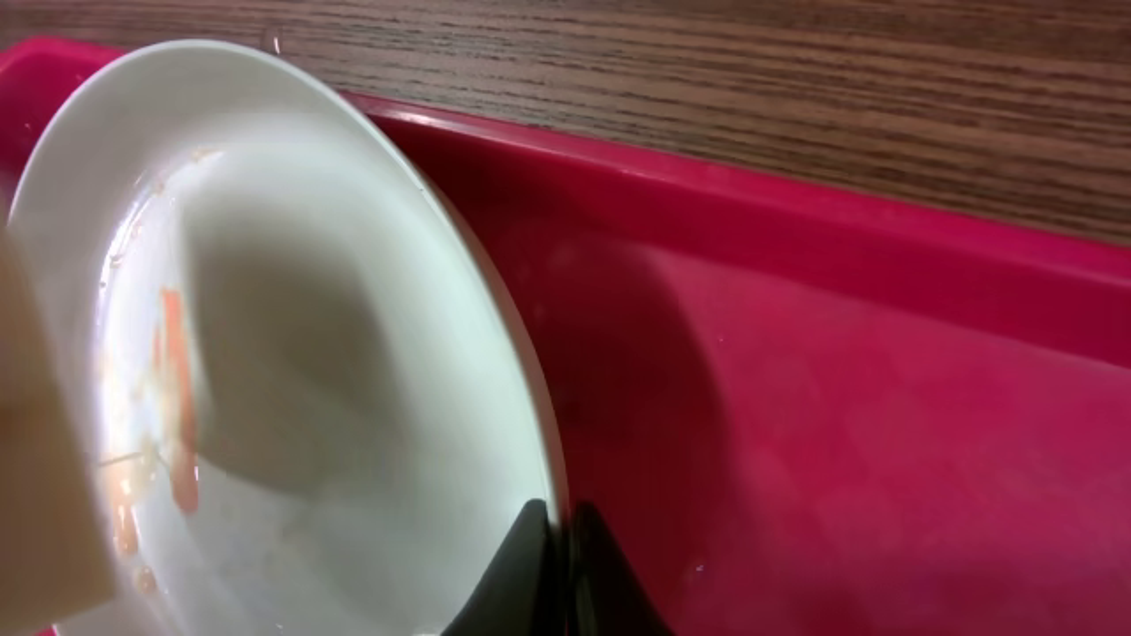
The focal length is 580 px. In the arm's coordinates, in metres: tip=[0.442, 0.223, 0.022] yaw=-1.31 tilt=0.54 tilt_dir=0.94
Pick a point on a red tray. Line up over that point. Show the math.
Red tray: at (834, 355)
Where the gripper would land: (604, 482)
Offset right in the image ≈ 0.043 m
Offset up in the image ≈ 0.028 m
Image right, in the arm's axes = (cos(yaw), sin(yaw)) = (cos(-1.31), sin(-1.31)) = (0.258, -0.966)
Image up, in the arm's axes = (-sin(yaw), cos(yaw)) = (0.966, 0.258)
Move = offset right × image right + offset up × image up = 0.043 × (0.258, -0.966) + 0.028 × (0.966, 0.258) = (0.038, -0.034) m
New position = tip + move = (0.442, 0.223) + (0.038, -0.034) = (0.480, 0.189) m
Length of the move = √(0.038² + (-0.034)²) = 0.051 m
Already lined up (within 0.02 m)? 0.051 ≥ 0.02, so no
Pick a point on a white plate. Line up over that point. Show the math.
White plate: at (221, 196)
Where the gripper would land: (604, 482)
Offset right in the image ≈ -0.086 m
Offset up in the image ≈ 0.061 m
Image right, in the arm's axes = (cos(yaw), sin(yaw)) = (cos(-1.31), sin(-1.31)) = (0.258, -0.966)
Image up, in the arm's axes = (-sin(yaw), cos(yaw)) = (0.966, 0.258)
Move = offset right × image right + offset up × image up = -0.086 × (0.258, -0.966) + 0.061 × (0.966, 0.258) = (0.037, 0.099) m
New position = tip + move = (0.442, 0.223) + (0.037, 0.099) = (0.479, 0.322) m
Length of the move = √(0.037² + 0.099²) = 0.106 m
Already lined up (within 0.02 m)? 0.106 ≥ 0.02, so no
